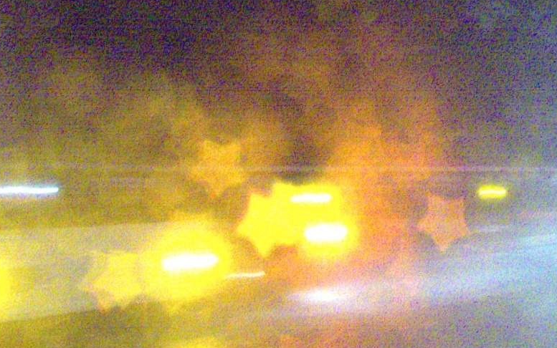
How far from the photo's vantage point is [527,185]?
9383mm

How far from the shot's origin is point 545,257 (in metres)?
10.0

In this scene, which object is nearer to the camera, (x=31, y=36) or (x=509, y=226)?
(x=31, y=36)

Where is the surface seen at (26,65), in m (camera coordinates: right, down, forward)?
(-1.91, -0.81, 5.66)

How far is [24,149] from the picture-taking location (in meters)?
5.70

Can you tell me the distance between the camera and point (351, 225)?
24.9 feet

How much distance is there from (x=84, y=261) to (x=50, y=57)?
159 cm

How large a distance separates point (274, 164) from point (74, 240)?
6.41 ft

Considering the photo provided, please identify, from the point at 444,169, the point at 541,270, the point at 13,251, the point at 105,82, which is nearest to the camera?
the point at 13,251

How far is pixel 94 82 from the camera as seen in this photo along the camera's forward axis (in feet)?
19.6

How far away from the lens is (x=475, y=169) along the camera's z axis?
8.52 metres

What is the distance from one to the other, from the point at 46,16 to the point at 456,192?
4784 millimetres

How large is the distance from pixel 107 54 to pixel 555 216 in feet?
20.6

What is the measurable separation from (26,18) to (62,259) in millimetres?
1817

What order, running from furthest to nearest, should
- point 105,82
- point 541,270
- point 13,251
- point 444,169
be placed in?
point 541,270 → point 444,169 → point 105,82 → point 13,251

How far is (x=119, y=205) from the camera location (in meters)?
7.84

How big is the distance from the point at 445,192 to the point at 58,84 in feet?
14.5

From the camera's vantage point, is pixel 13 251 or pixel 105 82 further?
pixel 105 82

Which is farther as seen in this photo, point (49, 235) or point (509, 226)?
point (509, 226)

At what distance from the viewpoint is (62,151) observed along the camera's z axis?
228 inches

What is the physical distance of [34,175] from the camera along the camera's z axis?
5711 millimetres

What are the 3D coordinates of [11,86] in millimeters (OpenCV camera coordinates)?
(-2010, -646, 5622)

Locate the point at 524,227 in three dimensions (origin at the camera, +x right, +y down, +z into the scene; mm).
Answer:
(3277, 686, 9197)
